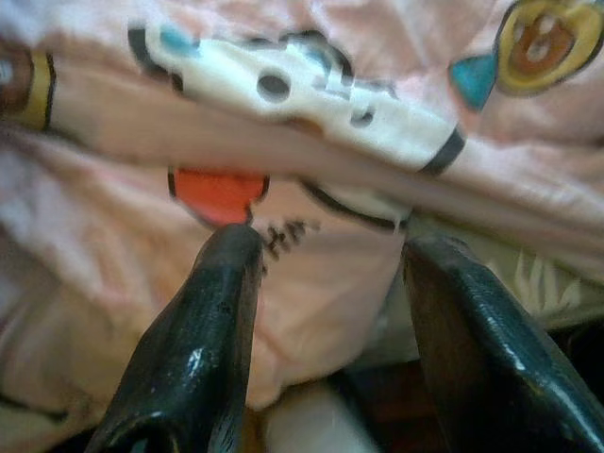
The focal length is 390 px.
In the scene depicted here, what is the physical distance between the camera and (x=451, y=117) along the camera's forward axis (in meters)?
0.29

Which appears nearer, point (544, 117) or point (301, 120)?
point (301, 120)

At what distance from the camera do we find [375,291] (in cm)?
27.5

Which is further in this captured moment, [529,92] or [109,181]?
[529,92]

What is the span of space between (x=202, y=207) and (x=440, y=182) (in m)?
0.16

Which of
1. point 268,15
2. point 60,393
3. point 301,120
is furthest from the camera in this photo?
point 268,15

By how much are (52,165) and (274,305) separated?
6.79 inches

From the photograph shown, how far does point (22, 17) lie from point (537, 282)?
42.7cm

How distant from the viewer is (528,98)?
0.29m

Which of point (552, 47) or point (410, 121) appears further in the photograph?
point (552, 47)

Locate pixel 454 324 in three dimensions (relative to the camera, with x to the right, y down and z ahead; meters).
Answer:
(0.028, 0.018, 0.069)

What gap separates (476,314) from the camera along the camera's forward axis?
0.06m

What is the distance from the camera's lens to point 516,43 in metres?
0.29

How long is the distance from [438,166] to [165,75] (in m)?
0.18

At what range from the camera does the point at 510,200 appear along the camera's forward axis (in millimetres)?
263

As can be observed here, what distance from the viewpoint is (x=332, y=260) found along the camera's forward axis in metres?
0.26

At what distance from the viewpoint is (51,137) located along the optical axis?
253mm

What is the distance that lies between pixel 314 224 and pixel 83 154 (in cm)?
16.0

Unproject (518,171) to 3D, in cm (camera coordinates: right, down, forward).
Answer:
(15.3, -3.7, 26.8)

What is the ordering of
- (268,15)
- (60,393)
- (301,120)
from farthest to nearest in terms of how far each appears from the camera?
1. (268,15)
2. (60,393)
3. (301,120)

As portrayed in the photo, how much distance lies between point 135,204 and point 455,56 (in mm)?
266

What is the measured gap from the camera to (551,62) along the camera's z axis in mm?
282

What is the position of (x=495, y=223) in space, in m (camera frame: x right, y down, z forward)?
(0.143, 0.000, 0.279)
